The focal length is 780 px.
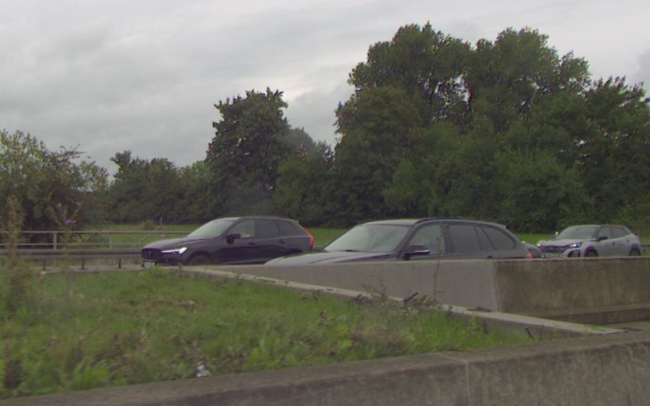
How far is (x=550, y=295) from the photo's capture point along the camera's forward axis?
1025 cm

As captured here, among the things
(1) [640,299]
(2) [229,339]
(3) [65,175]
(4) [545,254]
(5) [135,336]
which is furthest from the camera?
(3) [65,175]

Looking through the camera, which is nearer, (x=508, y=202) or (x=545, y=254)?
(x=545, y=254)

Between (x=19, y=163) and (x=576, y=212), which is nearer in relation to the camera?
(x=19, y=163)

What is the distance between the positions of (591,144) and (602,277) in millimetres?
72480

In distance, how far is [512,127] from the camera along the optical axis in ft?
273

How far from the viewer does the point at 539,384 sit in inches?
131

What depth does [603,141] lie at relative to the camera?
261ft

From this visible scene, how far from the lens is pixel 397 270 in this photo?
8.63 meters

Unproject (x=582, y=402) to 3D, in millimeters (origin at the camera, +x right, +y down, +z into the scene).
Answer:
(1031, 791, 3517)

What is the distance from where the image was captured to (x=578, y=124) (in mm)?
83258

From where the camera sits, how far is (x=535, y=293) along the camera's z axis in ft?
33.3

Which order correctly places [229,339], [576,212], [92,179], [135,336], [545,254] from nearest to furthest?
[135,336] < [229,339] < [545,254] < [92,179] < [576,212]

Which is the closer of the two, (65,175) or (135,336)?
(135,336)

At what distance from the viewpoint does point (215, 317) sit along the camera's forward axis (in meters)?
3.91

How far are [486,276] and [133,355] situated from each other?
7200 mm

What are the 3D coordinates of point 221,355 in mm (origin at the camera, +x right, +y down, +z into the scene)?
(-419, 588, 3119)

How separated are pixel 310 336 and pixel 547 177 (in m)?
77.0

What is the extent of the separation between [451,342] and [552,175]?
77.7 m

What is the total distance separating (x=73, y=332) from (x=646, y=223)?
76516 millimetres

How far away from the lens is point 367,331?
134 inches

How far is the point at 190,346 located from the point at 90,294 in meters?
1.89

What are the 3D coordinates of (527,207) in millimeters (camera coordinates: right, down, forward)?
(18369, 460, 78953)
